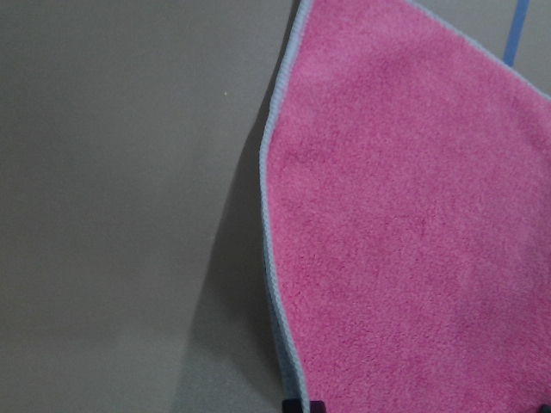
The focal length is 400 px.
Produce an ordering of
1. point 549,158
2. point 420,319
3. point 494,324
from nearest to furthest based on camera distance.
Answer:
point 420,319, point 494,324, point 549,158

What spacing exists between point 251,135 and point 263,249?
0.055 meters

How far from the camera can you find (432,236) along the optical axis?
22.9 centimetres

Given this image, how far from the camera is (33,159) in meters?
0.156

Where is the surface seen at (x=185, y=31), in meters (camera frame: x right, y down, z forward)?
(-0.040, -0.079, 0.178)

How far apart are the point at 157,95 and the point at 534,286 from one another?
0.858 feet

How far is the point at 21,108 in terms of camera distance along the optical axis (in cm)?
15.4

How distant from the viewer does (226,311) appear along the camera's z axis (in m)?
0.185

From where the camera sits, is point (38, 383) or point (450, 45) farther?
point (450, 45)

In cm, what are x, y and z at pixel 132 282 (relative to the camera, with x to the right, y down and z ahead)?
(-6.1, 3.2, 17.0)

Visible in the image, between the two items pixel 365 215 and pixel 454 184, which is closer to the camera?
pixel 365 215

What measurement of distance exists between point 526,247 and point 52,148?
0.280 meters

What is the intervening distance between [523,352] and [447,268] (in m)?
0.084

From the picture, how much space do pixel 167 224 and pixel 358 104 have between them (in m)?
0.116

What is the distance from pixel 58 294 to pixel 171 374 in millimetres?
59

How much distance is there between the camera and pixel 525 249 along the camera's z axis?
263 millimetres

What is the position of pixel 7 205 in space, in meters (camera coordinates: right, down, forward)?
(-0.103, -0.001, 0.153)

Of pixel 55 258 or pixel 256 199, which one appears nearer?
pixel 55 258

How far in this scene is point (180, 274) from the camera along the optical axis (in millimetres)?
177

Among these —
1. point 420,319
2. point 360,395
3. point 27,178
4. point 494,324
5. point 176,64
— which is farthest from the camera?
point 494,324

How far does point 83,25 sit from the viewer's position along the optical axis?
0.162 meters

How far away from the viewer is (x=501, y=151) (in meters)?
0.254

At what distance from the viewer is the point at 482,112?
0.808 ft
